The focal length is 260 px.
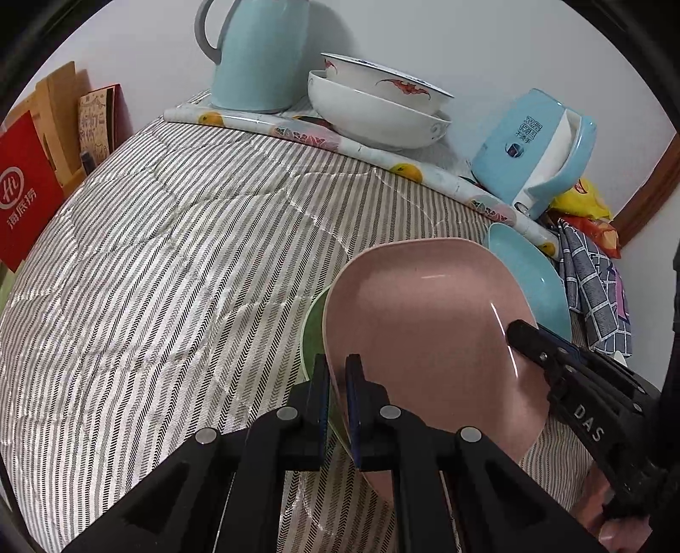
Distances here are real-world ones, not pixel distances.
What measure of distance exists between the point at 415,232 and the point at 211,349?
0.656ft

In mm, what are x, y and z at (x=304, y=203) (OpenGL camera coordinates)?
(-28, 81, -218)

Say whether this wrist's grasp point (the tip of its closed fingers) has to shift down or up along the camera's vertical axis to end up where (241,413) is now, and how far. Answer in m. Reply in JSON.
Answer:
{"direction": "down", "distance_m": 0.031}

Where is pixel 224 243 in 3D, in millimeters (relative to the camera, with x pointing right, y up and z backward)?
(-83, 39, -180)

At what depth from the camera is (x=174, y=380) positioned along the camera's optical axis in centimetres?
12.7

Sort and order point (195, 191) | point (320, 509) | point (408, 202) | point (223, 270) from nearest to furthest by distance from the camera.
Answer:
1. point (320, 509)
2. point (223, 270)
3. point (195, 191)
4. point (408, 202)

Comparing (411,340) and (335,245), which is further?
(335,245)

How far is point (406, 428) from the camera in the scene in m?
0.070

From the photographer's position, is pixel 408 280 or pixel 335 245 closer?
pixel 408 280

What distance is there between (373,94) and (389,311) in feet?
0.761

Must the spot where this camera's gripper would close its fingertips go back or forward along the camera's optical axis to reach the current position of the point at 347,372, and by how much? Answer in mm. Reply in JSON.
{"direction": "back", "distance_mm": 25}

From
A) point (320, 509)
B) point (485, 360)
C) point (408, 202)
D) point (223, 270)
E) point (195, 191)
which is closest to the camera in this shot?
point (320, 509)

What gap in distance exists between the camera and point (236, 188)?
8.24 inches

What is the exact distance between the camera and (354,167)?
0.865 feet

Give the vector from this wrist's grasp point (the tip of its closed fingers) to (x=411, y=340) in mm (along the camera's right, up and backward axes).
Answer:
(44, 9, -13)

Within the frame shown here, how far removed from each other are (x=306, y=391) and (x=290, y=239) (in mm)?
133

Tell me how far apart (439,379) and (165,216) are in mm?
238

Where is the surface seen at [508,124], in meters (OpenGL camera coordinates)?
(0.251, 0.249, -0.256)

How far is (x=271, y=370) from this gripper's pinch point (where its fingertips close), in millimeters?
42

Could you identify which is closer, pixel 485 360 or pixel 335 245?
pixel 485 360

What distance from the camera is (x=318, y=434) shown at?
7.2 centimetres

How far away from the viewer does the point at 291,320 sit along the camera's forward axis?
165 millimetres

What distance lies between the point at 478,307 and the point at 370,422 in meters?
0.121

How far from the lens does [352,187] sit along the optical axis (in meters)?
0.245

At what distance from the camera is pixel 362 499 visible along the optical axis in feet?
0.389

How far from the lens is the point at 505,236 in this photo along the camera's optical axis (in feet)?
0.824

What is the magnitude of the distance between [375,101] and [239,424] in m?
0.289
